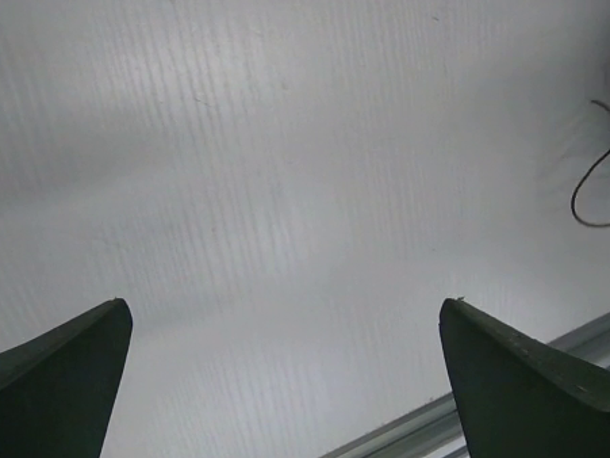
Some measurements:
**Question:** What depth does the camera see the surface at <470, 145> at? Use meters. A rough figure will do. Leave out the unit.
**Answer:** 0.29

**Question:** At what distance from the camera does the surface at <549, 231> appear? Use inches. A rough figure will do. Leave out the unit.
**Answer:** 13

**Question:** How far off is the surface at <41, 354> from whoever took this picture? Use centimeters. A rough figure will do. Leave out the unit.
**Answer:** 10

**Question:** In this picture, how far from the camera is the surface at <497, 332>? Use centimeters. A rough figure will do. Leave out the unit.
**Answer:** 11

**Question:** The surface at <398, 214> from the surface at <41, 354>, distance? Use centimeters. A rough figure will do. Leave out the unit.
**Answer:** 21

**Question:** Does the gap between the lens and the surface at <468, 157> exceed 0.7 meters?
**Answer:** No

